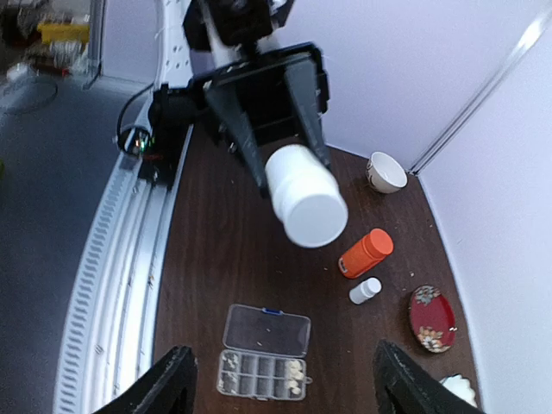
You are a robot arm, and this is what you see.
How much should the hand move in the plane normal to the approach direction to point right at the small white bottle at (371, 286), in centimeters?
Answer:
15.6 cm right; 23.6 cm down
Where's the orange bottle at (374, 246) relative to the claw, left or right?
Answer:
right
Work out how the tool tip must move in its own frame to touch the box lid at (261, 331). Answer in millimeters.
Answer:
31 mm left; 260 mm down; 245 mm forward
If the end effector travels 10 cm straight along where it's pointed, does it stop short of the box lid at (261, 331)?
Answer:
yes
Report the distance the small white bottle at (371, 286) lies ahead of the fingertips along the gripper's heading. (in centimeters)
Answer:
32.0 cm
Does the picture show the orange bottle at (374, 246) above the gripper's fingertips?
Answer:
yes
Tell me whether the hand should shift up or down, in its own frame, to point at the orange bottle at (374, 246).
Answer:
down
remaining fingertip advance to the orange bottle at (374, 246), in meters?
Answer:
0.339 m
